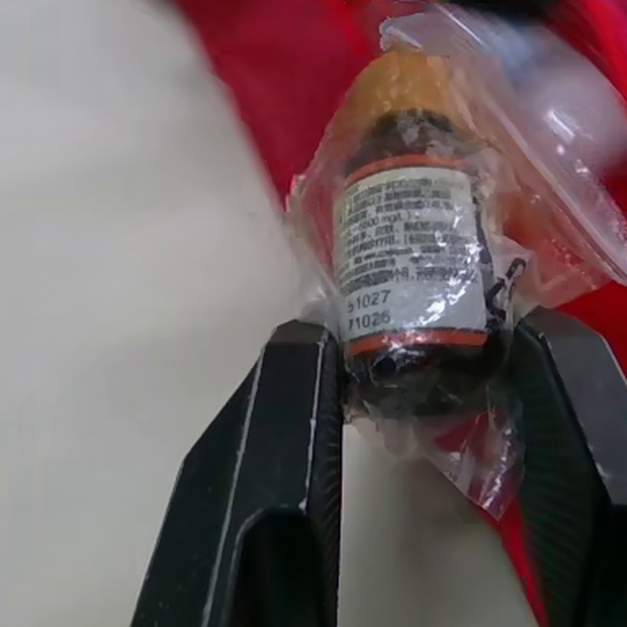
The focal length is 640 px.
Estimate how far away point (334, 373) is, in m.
0.080
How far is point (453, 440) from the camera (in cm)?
8.9
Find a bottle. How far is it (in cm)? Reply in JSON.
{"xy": [422, 289], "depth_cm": 8.2}
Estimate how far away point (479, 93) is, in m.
0.106
